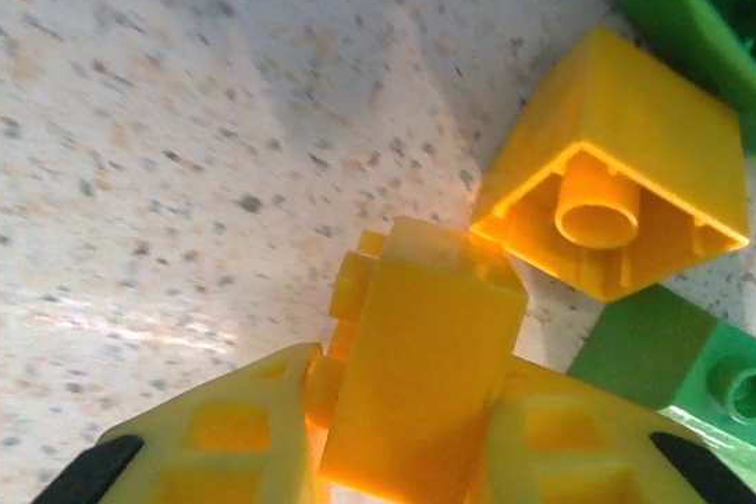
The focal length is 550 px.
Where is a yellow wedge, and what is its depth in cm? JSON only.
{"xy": [620, 184], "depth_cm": 8.5}
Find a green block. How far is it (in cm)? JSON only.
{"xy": [689, 386], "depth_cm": 8.5}
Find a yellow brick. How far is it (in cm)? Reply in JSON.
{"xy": [418, 372], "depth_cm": 7.3}
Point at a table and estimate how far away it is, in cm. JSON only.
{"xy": [146, 45], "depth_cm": 10.0}
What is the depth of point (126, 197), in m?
0.10
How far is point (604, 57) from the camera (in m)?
0.09
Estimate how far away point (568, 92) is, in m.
0.09
